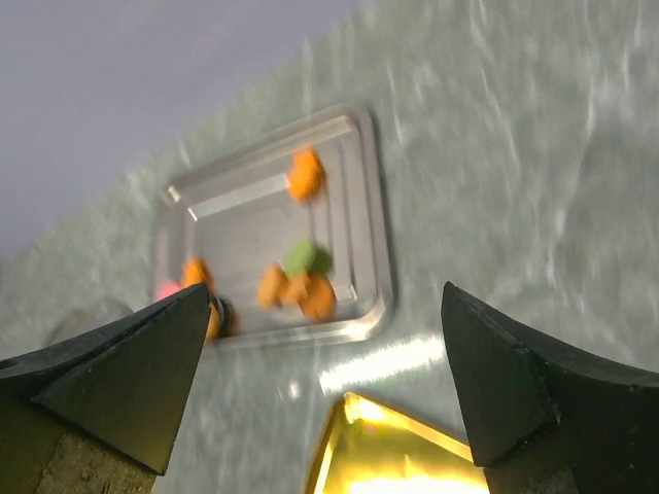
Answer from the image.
Operator: How far is pixel column 545, row 209 from where the picture was taken, in mm? Reply in plain English.
Robot: 340 mm from the camera.
Operator: Locate a green cookie with one point.
Robot: column 302, row 256
Operator: Quick one: depth of the tray near column 237, row 216, in mm? Reply in plain English.
Robot: Somewhere near 513 mm.
Operator: What's the camera depth reading for pixel column 420, row 273, in mm? Reply in plain English.
Robot: Roughly 380 mm.
